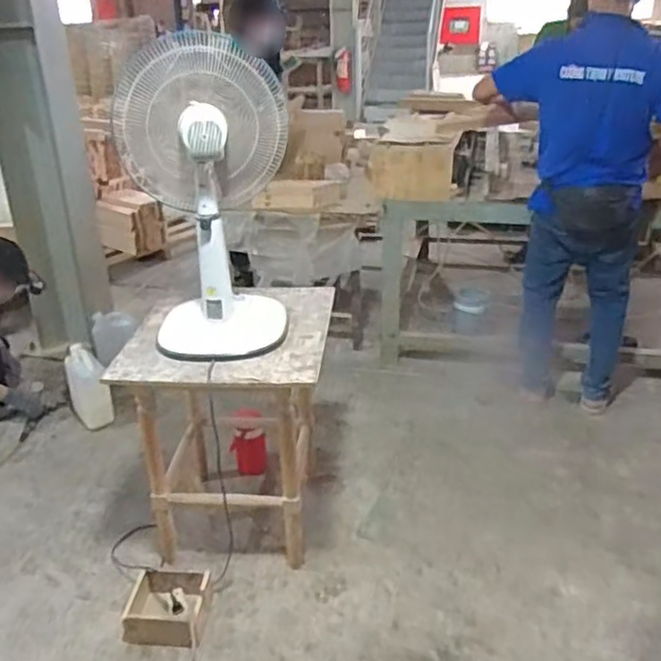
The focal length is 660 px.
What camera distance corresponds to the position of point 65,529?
83.38 inches

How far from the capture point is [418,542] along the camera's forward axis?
6.541 ft

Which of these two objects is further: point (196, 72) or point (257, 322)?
point (257, 322)

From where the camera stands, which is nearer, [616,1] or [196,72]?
[196,72]

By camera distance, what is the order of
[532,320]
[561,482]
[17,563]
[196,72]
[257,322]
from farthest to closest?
[532,320] → [561,482] → [17,563] → [257,322] → [196,72]

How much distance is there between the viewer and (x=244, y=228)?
2.769 metres

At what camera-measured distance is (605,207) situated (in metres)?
2.240

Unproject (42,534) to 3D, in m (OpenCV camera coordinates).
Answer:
(-0.910, 0.643, 2.104)

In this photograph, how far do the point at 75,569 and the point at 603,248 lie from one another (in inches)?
79.10

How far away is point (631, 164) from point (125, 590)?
2.064 m

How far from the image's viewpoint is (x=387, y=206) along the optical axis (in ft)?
8.532

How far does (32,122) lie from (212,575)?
184.6 centimetres

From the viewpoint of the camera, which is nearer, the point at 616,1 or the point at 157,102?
the point at 157,102

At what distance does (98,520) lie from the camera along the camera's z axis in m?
2.148

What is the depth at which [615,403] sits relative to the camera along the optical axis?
2.578 meters

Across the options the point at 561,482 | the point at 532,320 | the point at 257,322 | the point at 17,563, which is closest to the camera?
the point at 257,322

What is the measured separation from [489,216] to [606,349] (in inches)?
25.53

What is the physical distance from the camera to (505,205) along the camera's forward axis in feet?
8.138

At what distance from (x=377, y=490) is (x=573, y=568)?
63.1cm

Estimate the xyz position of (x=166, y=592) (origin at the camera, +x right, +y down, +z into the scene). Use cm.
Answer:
(-44.5, 71.1, 182.4)

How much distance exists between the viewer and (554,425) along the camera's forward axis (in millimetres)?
2493

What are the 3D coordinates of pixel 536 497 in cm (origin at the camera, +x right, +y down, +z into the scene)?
(66.2, 53.7, 217.9)

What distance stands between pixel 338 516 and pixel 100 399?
108.7 cm
